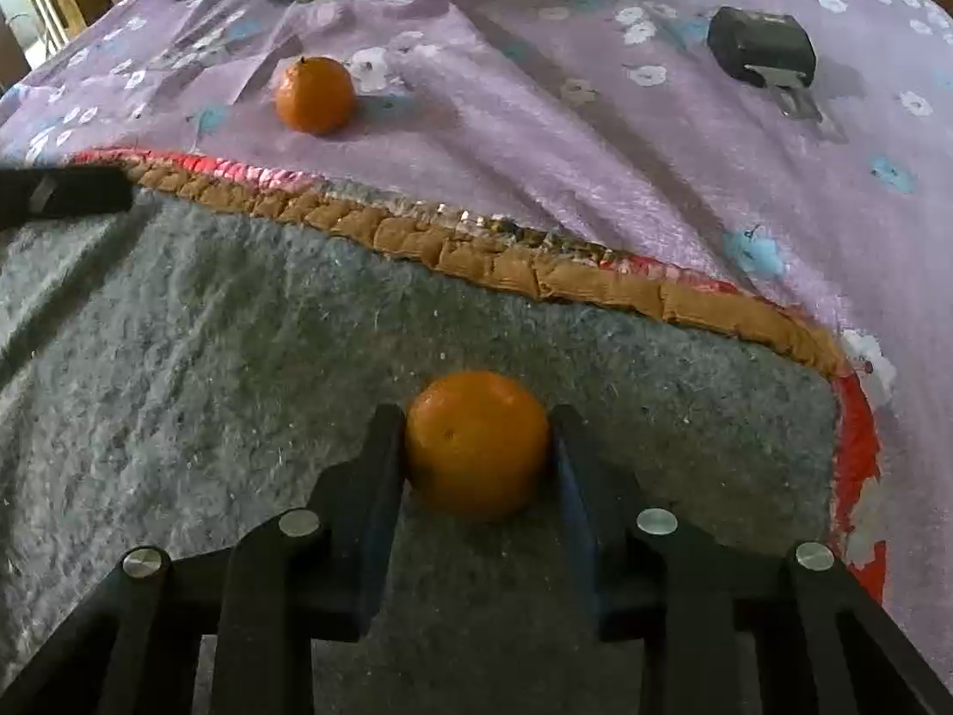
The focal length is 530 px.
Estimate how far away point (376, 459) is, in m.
0.10
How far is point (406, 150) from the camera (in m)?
0.20
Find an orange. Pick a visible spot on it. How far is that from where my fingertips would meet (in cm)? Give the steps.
Where the fingertips would meet: at (471, 435), depth ≈ 12.9 cm
Orange: at (477, 435), depth ≈ 10.4 cm
Forward = object depth - fingertip depth = 10.4 - 12.9 = -2.5 cm
Right of the fingertips ≈ 0.1 cm
Down from the fingertips ≈ -0.7 cm
Straight-line distance = √(forward² + right² + down²) = √((-2.5)² + 0.1² + (-0.7)²) = 2.6 cm
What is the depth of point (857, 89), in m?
0.21
